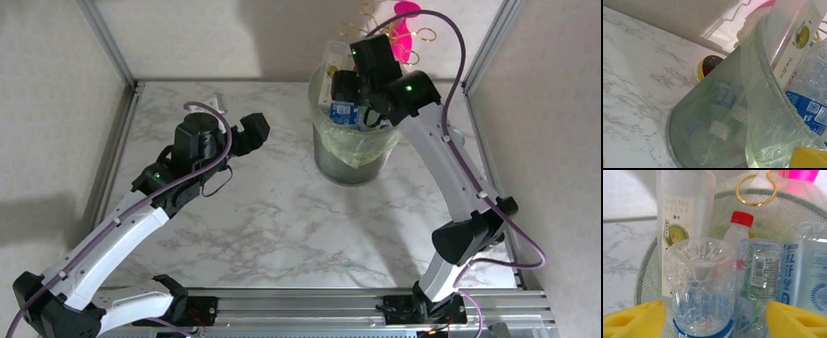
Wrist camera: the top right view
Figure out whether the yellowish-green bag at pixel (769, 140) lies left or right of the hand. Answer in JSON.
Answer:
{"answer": "right"}
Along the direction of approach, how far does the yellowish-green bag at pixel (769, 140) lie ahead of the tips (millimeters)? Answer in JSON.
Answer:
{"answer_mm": 114}
